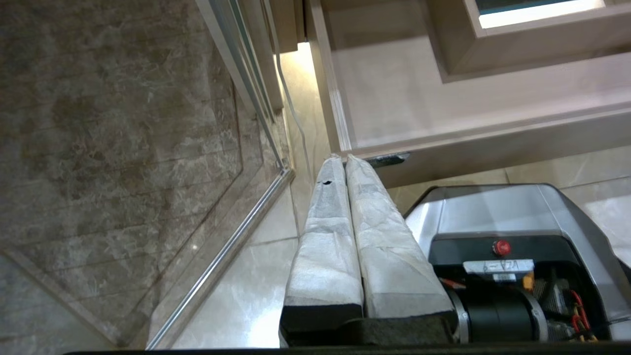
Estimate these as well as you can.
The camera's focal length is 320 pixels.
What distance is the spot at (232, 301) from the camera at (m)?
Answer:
0.801 m.
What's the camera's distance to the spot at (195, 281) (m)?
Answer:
0.793 m.
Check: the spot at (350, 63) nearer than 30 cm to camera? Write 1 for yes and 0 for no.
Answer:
0
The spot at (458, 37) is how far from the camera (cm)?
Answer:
59.6 cm.
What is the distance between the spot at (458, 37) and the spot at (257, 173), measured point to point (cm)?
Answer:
56.0 cm.
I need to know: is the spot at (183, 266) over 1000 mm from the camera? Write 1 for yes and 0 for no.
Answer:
0
